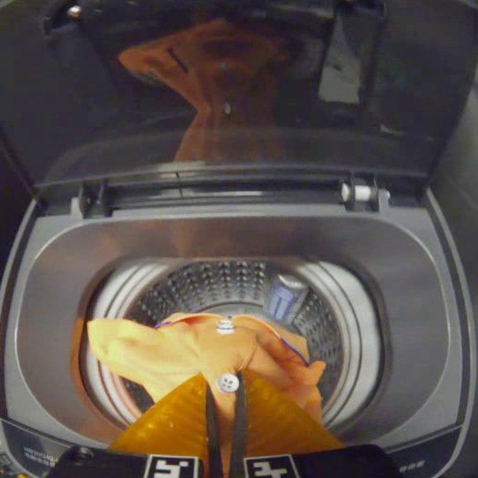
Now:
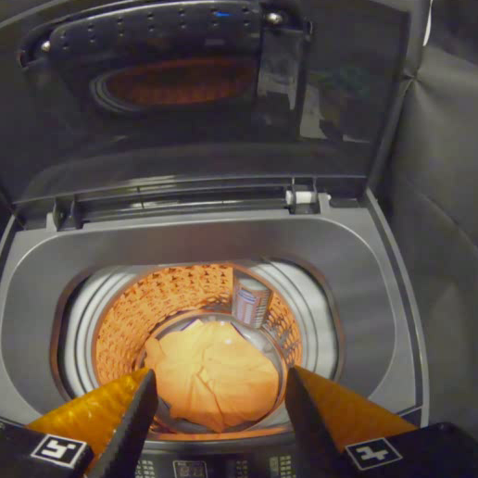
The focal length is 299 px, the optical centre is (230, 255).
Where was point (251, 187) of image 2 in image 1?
[302, 179]
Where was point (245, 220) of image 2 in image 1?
[297, 216]
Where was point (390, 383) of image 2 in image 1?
[437, 399]
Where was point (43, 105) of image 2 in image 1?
[69, 79]
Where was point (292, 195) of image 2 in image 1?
[349, 191]
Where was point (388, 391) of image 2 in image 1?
[434, 408]
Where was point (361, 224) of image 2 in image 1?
[420, 226]
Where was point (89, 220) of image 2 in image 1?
[119, 208]
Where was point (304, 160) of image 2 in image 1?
[363, 153]
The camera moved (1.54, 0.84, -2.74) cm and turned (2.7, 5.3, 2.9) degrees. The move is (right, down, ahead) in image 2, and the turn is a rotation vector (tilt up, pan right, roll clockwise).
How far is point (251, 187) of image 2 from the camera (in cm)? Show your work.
In image 1: (302, 179)
Lens distortion: too large to triangulate
Depth: about 26.4 cm
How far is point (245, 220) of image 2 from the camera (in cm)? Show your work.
In image 1: (297, 216)
Lens distortion: too large to triangulate
Depth: about 25.5 cm
